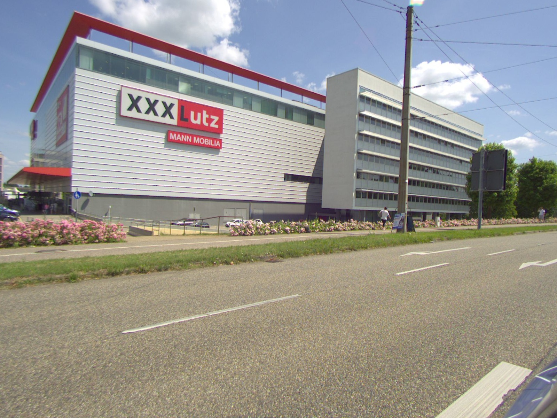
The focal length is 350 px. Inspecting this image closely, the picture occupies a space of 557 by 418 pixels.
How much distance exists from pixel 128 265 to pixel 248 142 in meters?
61.6

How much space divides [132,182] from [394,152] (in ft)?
164

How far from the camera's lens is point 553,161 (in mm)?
42812

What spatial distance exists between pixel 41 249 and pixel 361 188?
2236 inches

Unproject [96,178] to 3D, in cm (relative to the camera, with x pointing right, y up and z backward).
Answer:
(-2686, 432, -5028)

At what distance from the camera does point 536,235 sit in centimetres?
2094

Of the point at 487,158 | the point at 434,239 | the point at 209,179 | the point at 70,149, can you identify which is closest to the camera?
the point at 434,239

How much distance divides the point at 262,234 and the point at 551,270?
10.7 meters

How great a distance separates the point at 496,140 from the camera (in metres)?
36.6

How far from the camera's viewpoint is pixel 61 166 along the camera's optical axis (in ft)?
155

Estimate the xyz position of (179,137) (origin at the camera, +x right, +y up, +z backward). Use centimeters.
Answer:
(-1676, 1158, -5789)

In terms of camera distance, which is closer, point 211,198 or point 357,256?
point 357,256

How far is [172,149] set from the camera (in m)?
57.6

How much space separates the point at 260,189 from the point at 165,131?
21722mm

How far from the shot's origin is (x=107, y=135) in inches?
2009

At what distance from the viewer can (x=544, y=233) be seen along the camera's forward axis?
23.7 m

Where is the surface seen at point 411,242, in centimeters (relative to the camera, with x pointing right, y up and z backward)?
(577, -140, -1520)

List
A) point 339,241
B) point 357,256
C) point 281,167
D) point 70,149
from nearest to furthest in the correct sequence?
1. point 357,256
2. point 339,241
3. point 70,149
4. point 281,167

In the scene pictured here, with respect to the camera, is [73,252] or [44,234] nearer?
[73,252]

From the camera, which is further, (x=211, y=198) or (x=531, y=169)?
(x=211, y=198)

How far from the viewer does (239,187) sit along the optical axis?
66.7 m

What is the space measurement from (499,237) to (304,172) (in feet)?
196

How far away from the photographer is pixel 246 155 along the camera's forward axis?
6739 centimetres
